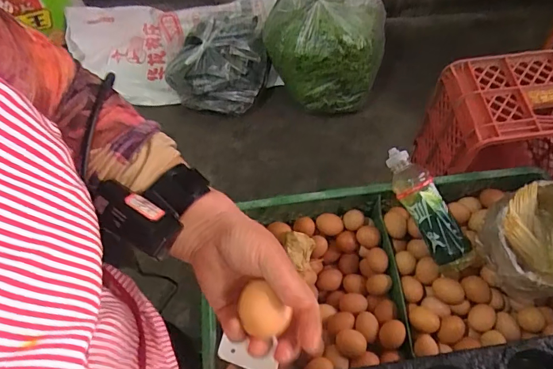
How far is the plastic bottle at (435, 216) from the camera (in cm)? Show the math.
Opposite edges: (390, 148), (462, 269)
Physical size ≈ 24.5 cm
Apparent size = sqrt((462 - 390)^2 + (269 - 148)^2) = 141 px
Focal length ≈ 430 px
Distance = focal length * physical size / apparent size = 430 * 24.5 / 141 = 74.7 cm
